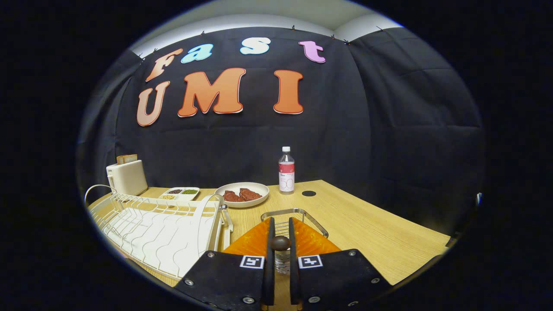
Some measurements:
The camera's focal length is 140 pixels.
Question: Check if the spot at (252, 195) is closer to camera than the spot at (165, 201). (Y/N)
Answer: N

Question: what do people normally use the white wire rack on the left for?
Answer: it's normally used for holding dishes while they dry.

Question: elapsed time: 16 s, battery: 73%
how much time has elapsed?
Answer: 16 seconds have elapsed.

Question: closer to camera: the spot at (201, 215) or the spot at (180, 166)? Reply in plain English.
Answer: Between the spot at (201, 215) and the spot at (180, 166), the one more in the foreground is the spot at (201, 215).

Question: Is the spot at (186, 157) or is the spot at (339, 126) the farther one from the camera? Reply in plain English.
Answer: As for the spot at (186, 157) and the spot at (339, 126), the farther away is the spot at (339, 126).

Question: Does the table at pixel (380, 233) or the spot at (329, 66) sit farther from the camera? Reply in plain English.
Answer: Measured from the camera, the farther of the table at pixel (380, 233) and the spot at (329, 66) is the spot at (329, 66).

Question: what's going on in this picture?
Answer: a gripper is reaching over a wooden table with a dish rack, a plate of reddish-brown food and a bottle on it, in front of a black curtain with colorful letters.

